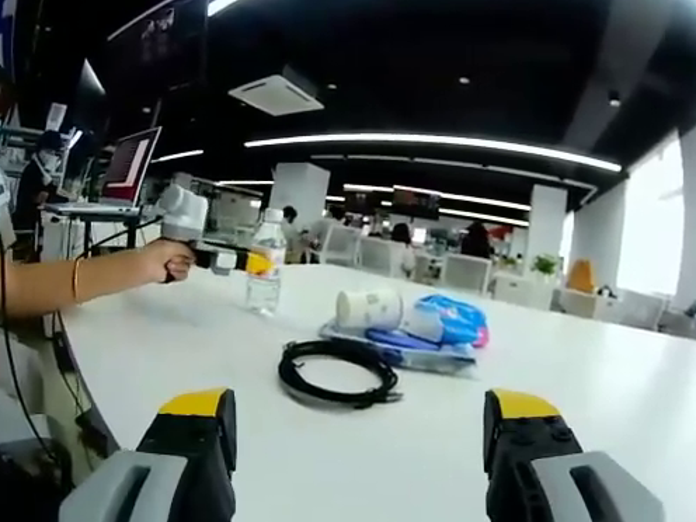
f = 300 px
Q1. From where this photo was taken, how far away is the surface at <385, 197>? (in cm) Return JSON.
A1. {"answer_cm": 520.9}

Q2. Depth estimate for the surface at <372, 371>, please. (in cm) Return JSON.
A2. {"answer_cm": 34.1}

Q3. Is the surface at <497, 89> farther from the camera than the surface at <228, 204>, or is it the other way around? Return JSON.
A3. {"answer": "surface at <228, 204>"}

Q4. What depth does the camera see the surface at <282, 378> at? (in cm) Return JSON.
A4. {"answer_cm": 27.4}

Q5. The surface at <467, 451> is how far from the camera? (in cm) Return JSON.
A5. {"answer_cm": 19.9}

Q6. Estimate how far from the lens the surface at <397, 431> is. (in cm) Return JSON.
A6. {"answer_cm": 22.7}

